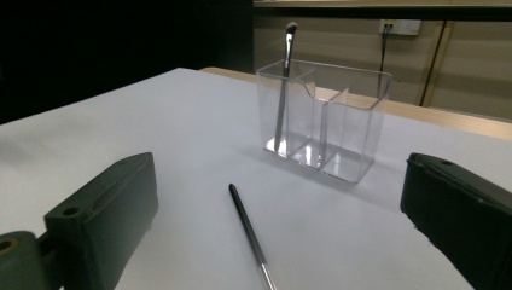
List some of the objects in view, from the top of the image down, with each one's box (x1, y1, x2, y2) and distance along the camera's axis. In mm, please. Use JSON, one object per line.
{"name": "white power outlet", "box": [379, 19, 421, 35], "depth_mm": 1200}
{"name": "black makeup brush", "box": [274, 22, 298, 152], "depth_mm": 307}
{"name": "clear plastic organizer", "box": [257, 60, 392, 182], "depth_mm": 253}

